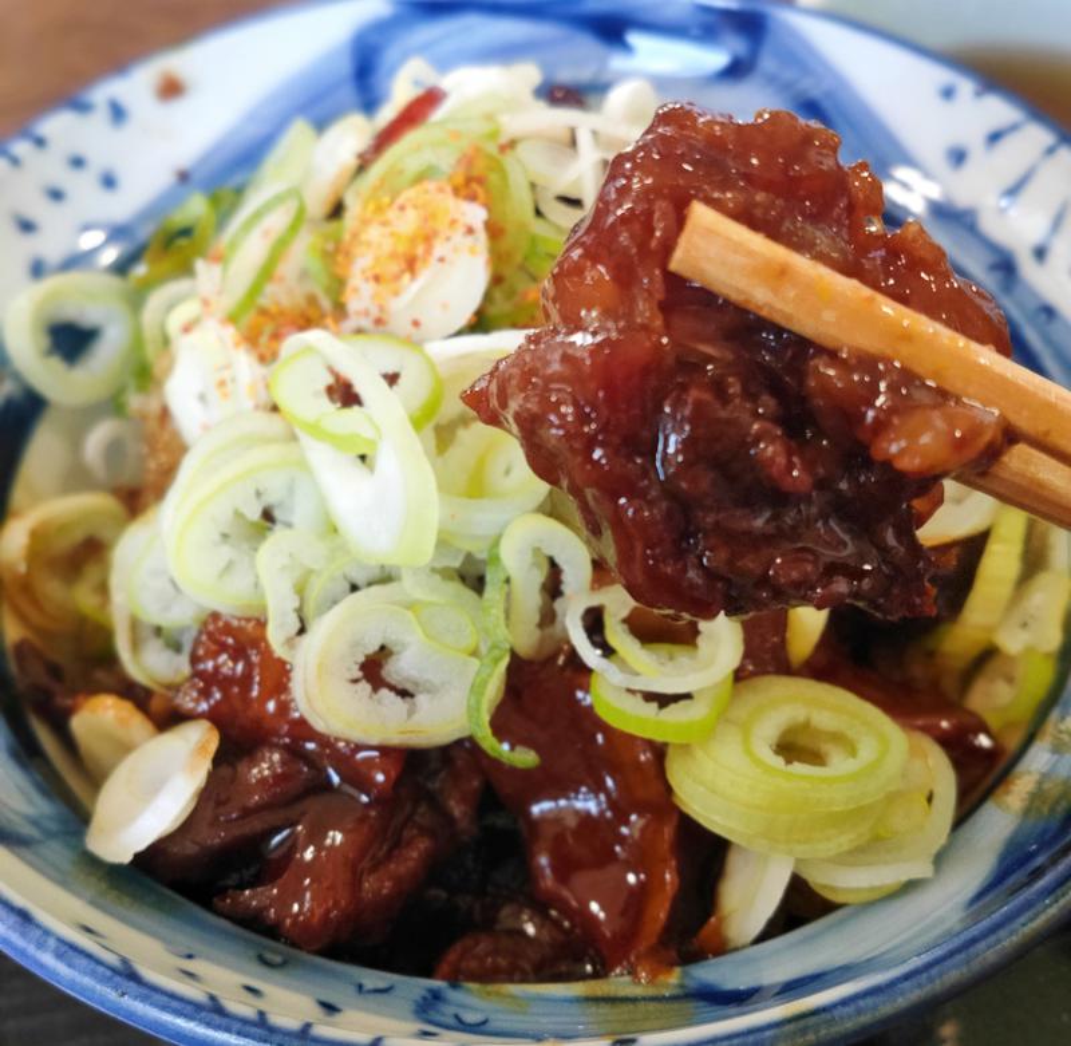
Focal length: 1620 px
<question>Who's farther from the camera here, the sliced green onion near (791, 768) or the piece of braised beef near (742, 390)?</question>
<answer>sliced green onion</answer>
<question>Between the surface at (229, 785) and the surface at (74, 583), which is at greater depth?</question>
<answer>surface at (74, 583)</answer>
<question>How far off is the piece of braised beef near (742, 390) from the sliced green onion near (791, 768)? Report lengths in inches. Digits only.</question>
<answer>1.7</answer>
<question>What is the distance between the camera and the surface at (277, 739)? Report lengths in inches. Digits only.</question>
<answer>6.9</answer>
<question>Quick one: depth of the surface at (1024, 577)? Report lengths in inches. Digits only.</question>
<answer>7.1</answer>
